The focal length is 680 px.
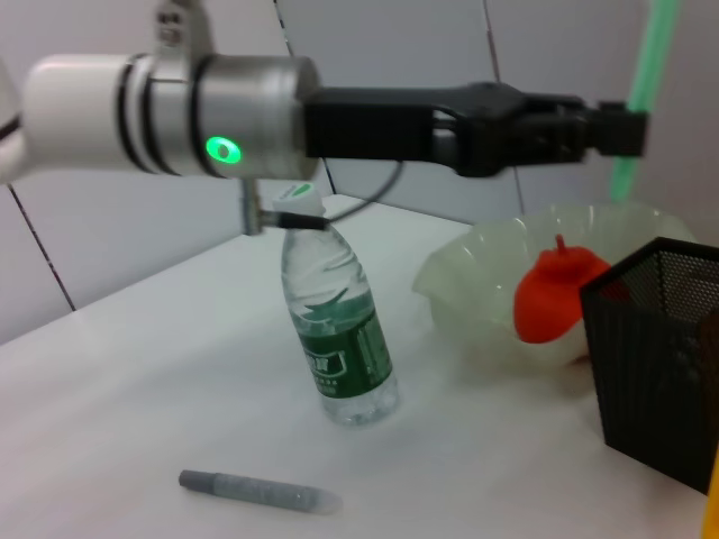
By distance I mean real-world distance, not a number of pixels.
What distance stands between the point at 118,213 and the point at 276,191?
220 millimetres

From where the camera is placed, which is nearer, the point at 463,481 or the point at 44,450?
the point at 463,481

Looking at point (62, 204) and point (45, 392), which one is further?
point (62, 204)

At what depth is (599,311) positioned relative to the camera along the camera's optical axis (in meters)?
0.367

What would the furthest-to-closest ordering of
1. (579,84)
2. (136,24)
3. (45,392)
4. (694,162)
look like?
(136,24) → (45,392) → (579,84) → (694,162)

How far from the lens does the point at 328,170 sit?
101.8 centimetres

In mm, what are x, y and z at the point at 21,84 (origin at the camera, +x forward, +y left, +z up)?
(785, 395, 213)

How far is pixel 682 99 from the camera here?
0.499 meters

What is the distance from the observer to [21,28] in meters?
0.771

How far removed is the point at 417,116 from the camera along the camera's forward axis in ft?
1.094

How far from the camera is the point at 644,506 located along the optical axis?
0.370 metres

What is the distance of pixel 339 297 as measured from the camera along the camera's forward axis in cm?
46.0

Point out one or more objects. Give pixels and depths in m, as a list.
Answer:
- fruit plate [476,288]: 0.600 m
- orange [553,294]: 0.495 m

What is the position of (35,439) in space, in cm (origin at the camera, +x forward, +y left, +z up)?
(60.6, 29.2, -14.9)

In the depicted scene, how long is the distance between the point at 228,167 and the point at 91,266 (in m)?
0.600

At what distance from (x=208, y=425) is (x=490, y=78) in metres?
0.405

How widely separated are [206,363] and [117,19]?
44.9 cm

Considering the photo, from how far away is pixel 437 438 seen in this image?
0.464 m
